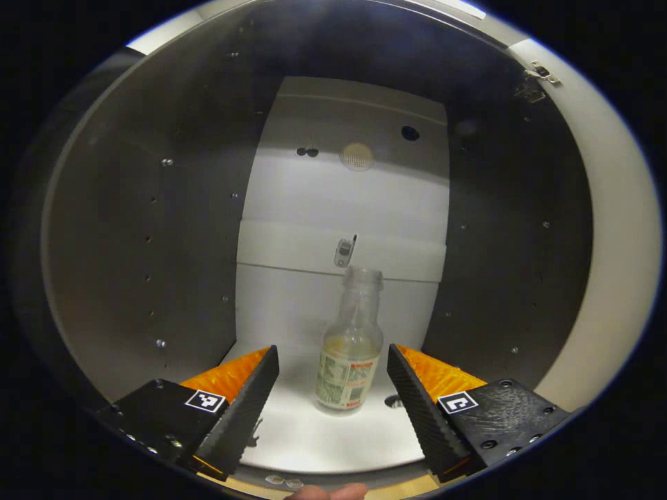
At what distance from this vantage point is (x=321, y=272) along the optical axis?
37.9 centimetres

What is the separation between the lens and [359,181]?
0.37 m

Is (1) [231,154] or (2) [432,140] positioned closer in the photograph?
(1) [231,154]

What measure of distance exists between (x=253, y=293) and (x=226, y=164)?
25.0 centimetres

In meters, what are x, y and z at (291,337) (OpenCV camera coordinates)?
(-0.081, 0.188, 0.385)

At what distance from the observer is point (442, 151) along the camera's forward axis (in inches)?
14.40

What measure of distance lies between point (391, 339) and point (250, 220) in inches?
14.48

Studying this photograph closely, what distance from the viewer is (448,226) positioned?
373 mm

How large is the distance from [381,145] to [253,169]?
23.7 centimetres

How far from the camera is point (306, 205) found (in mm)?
365

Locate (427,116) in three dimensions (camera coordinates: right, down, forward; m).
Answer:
(0.194, -0.320, 0.356)

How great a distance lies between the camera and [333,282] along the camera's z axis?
0.38 metres

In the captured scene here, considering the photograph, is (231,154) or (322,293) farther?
(322,293)

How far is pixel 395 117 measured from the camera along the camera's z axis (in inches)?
13.98

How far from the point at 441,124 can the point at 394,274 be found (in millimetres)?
372

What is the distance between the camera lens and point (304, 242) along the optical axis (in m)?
0.37

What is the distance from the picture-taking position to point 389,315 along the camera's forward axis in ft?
1.29

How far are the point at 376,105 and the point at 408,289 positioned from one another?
0.42 metres

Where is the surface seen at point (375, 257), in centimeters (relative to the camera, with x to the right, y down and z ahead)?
(7.3, 1.6, 37.9)

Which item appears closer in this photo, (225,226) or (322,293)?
(225,226)

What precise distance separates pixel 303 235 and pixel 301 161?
0.15 metres
